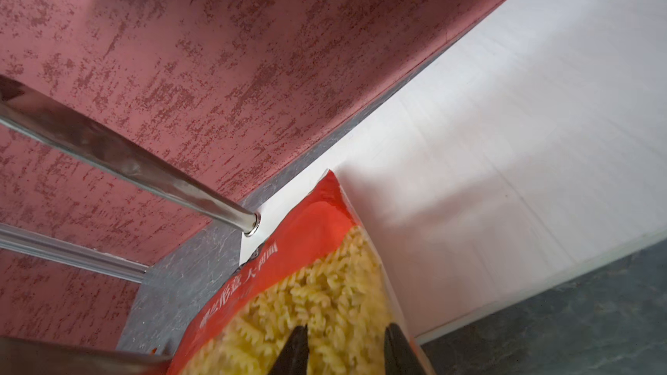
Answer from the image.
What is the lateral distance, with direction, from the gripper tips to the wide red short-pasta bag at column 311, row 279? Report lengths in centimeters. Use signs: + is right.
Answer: -1.6
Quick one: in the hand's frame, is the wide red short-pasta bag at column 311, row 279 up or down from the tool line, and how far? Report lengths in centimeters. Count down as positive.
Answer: 2.5
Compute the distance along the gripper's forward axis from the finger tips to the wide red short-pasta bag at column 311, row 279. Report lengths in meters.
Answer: 0.054
